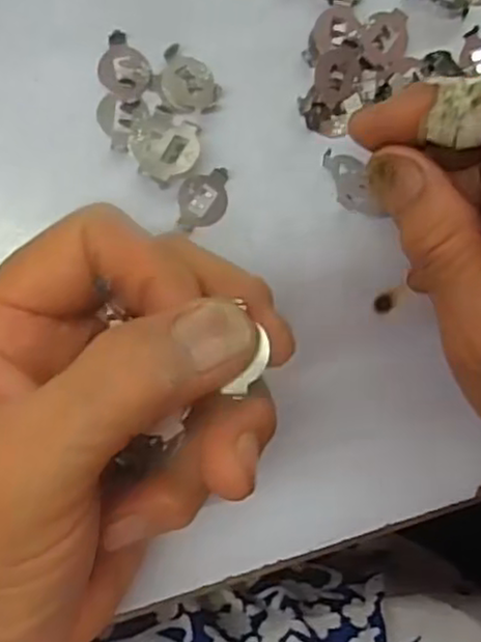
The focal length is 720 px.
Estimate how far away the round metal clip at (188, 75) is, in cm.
23.3
